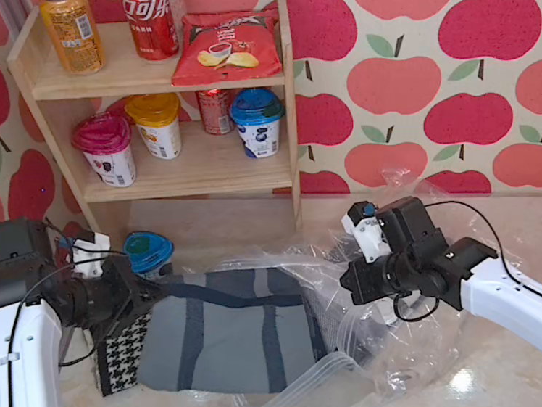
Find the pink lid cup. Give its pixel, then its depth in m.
(106, 139), 0.877 m
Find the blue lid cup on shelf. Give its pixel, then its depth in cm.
(257, 112), 93.9 cm
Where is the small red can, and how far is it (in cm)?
(213, 104), 97.6 cm
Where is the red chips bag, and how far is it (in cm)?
(243, 43), 78.8 cm
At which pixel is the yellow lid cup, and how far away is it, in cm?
(156, 117), 92.7 cm
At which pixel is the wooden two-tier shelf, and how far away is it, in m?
(123, 131), 0.898 m
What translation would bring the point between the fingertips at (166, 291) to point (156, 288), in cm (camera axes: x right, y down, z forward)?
-0.8, -0.5, -1.6
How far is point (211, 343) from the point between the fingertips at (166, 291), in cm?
10.1
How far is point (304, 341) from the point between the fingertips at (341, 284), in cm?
11.7
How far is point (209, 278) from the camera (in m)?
0.807
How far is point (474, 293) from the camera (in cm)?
60.6
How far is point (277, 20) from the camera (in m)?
0.817
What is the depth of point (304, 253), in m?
0.888
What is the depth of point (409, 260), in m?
0.719
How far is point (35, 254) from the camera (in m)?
0.586
